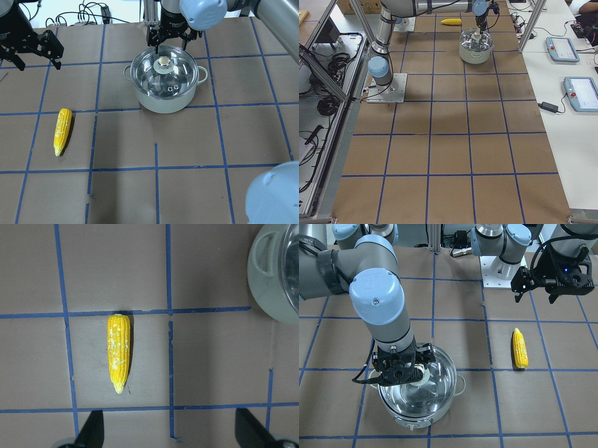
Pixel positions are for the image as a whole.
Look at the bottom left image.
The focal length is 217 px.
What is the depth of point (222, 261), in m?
0.471
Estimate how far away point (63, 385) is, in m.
0.526
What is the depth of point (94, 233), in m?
0.462
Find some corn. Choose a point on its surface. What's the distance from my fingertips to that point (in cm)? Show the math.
Where the fingertips would meet: pixel (167, 414), depth ~ 16.0 cm
Corn: pixel (119, 352), depth ~ 46.1 cm
Forward = object depth - fingertip depth = 46.1 - 16.0 = 30.1 cm
Right of the fingertips ~ -7.9 cm
Down from the fingertips ~ -2.4 cm
Total distance = sqrt(forward**2 + right**2 + down**2) = sqrt(30.1**2 + (-7.9)**2 + (-2.4)**2) = 31.2 cm
